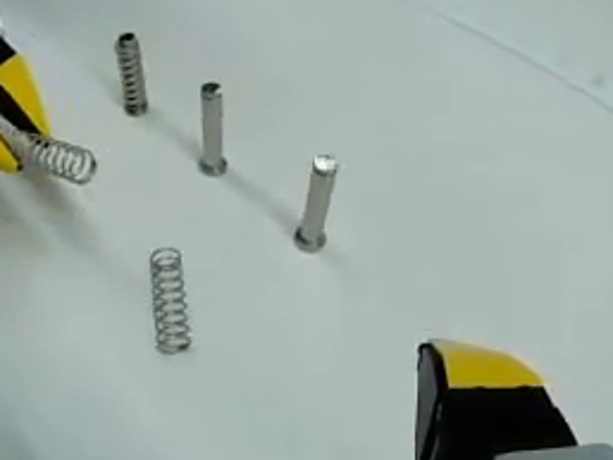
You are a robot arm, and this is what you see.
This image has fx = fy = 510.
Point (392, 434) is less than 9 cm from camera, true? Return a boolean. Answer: false
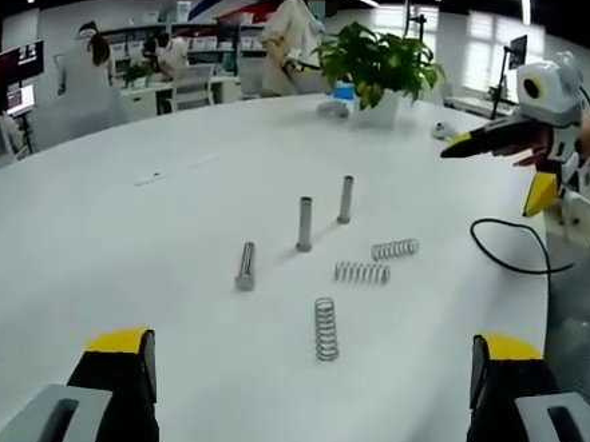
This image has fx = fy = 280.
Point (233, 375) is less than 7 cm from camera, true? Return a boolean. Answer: false
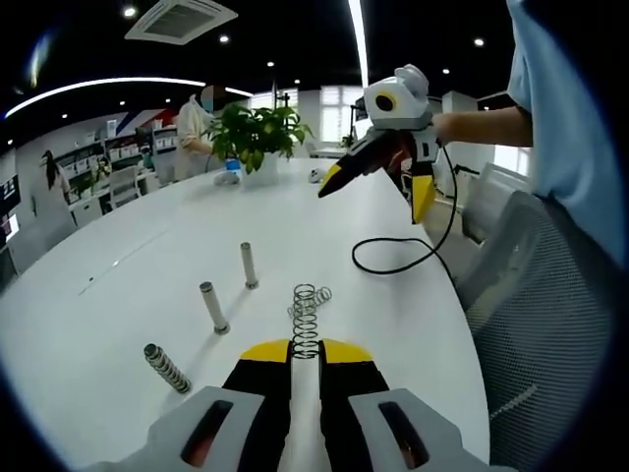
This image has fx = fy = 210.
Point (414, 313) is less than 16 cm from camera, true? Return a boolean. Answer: false
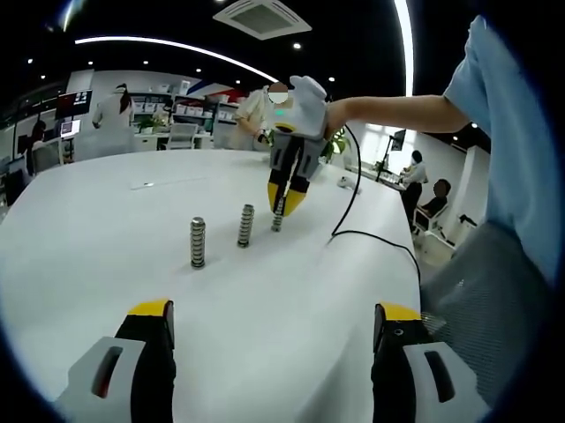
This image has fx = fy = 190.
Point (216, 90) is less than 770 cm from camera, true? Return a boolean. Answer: true
